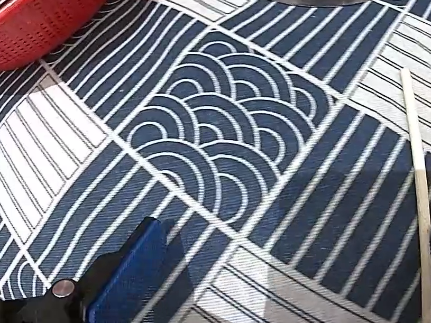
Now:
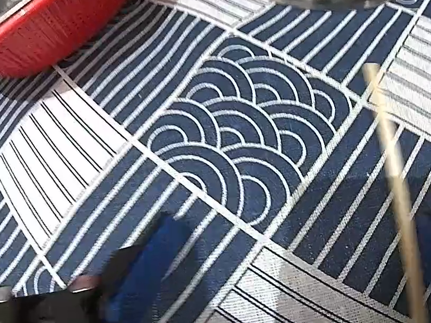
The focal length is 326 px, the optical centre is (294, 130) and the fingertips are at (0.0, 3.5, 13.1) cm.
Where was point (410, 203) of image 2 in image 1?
[388, 204]
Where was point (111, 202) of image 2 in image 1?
[89, 196]
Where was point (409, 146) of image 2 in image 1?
[389, 145]
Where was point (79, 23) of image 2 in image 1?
[64, 16]
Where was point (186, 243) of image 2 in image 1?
[164, 242]
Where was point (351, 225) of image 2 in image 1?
[329, 225]
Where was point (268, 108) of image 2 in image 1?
[247, 104]
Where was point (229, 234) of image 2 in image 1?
[205, 233]
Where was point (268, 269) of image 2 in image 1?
[244, 268]
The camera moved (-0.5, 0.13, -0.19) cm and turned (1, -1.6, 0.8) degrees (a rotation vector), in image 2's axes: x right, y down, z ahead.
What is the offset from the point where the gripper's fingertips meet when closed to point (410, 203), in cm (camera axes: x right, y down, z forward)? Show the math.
Same point in image 1: (388, 204)
Lens distortion: too large to triangulate
Estimated depth ≈ 12.3 cm
Right of the camera ≈ 4.7 cm
Down from the camera ≈ 3.0 cm
Offset = (right, down, depth) − fingertips = (4.7, 3.0, 12.3) − (0.0, 3.5, 13.1) = (4.7, -0.5, -0.8) cm
Would the fingertips close on that exact spot? maybe
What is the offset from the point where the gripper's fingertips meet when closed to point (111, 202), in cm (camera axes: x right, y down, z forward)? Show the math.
Same point in image 1: (89, 196)
Lens distortion: too large to triangulate
Estimated depth ≈ 12.3 cm
Right of the camera ≈ -7.9 cm
Down from the camera ≈ 3.1 cm
Offset = (right, down, depth) − fingertips = (-7.9, 3.1, 12.3) − (0.0, 3.5, 13.1) = (-7.9, -0.4, -0.8) cm
Would the fingertips close on that exact spot? no
